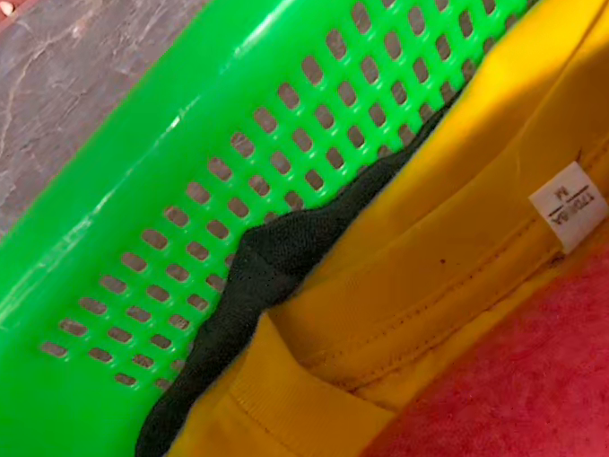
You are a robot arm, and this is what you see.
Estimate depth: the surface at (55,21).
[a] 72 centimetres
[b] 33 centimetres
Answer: b
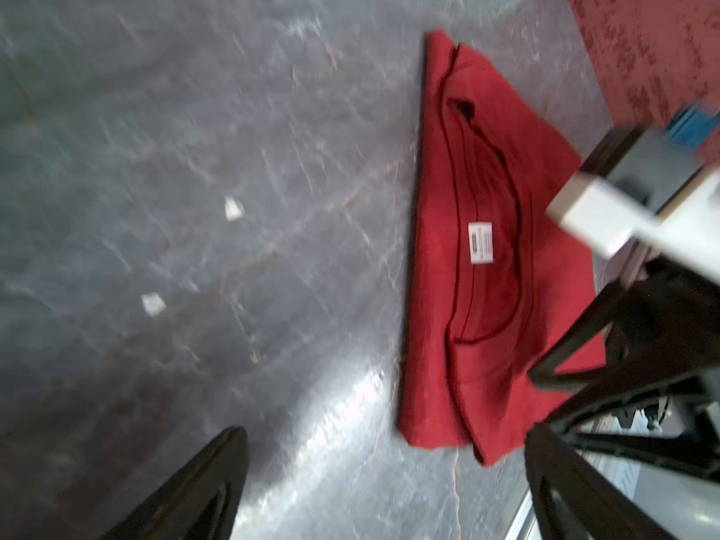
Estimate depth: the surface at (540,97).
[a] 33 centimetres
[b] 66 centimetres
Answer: a
